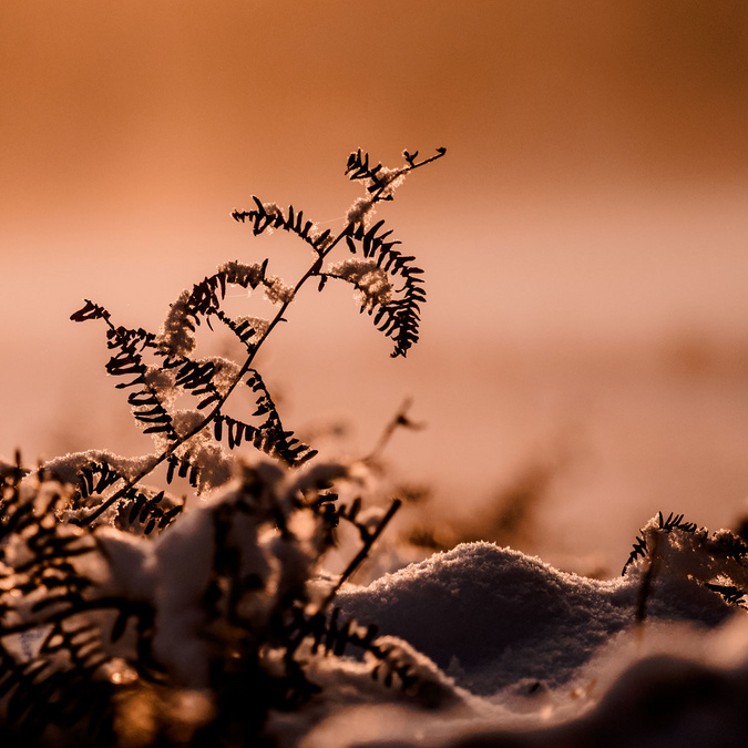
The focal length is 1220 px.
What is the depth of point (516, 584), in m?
0.517
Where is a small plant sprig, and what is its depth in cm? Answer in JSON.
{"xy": [218, 379], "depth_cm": 52.9}
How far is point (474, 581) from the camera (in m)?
0.516
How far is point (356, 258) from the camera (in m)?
0.514
